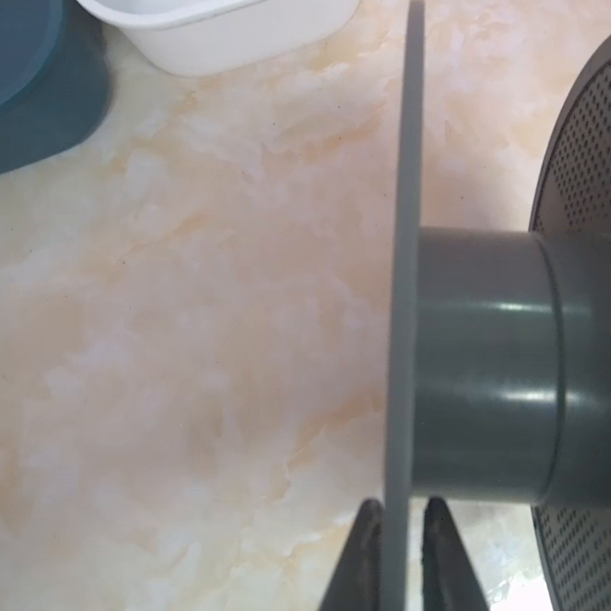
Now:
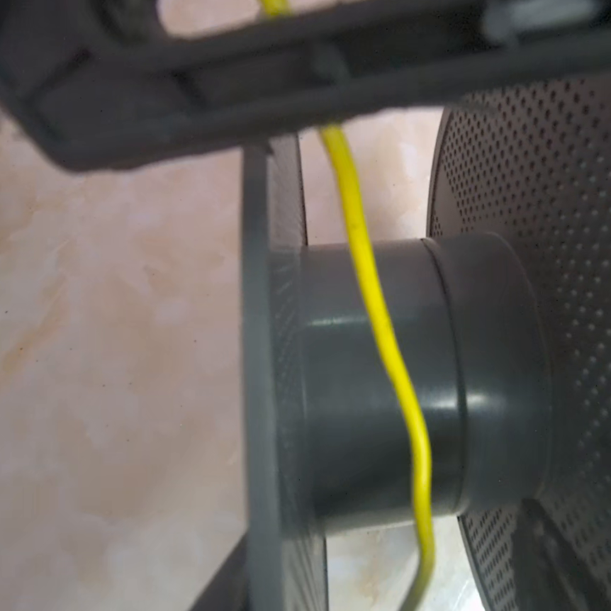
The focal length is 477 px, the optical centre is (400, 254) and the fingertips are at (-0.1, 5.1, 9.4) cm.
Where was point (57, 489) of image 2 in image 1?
[327, 250]
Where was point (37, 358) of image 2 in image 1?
[347, 151]
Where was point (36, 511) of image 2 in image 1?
[309, 257]
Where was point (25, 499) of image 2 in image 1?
[305, 245]
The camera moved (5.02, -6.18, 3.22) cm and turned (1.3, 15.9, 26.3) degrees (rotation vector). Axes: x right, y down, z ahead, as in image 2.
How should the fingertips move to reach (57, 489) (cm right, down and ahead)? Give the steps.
Same point in image 1: (327, 250)
Lens distortion: small, but non-square pixels can throw off triangulation
Depth by eye: about 21.9 cm
Right of the camera: about -15.8 cm
Down from the camera: about 10.1 cm
From the fingertips = (right, down, depth) - fingertips = (-15.8, 10.1, 21.9) - (-0.1, 5.1, 9.4) = (-15.7, 5.0, 12.5) cm
If I closed now, would that point be between the fingertips? no
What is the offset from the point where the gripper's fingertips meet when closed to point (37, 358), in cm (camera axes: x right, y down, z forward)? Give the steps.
Same point in image 1: (347, 151)
Lens distortion: small, but non-square pixels can throw off triangulation
Depth by eye: about 23.3 cm
Right of the camera: about -17.7 cm
Down from the camera: about 4.7 cm
From the fingertips = (right, down, depth) - fingertips = (-17.7, 4.7, 23.3) - (-0.1, 5.1, 9.4) = (-17.6, -0.4, 13.9) cm
If I closed now, would that point be between the fingertips? no
